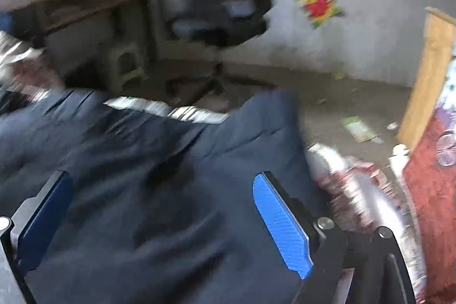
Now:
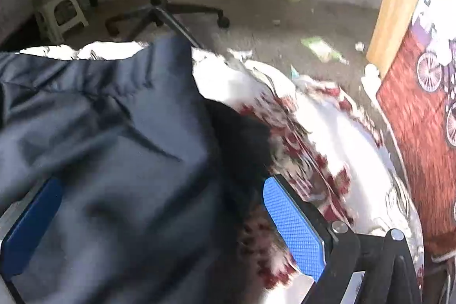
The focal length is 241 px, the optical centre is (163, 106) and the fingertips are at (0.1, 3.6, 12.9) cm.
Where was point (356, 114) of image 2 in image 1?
[382, 187]
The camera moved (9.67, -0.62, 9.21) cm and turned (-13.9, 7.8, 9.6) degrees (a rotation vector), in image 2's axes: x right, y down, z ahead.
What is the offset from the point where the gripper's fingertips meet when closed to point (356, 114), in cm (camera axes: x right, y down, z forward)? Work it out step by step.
Match in image 1: (382, 187)
Lens distortion: too large to triangulate
Depth by eye: about 23.2 cm
Right of the camera: about 24.5 cm
Down from the camera: about 1.0 cm
From the fingertips = (right, down, depth) - fingertips = (24.5, 1.0, 23.2) - (0.1, 3.6, 12.9) = (24.4, -2.6, 10.3) cm
Between the fingers? no
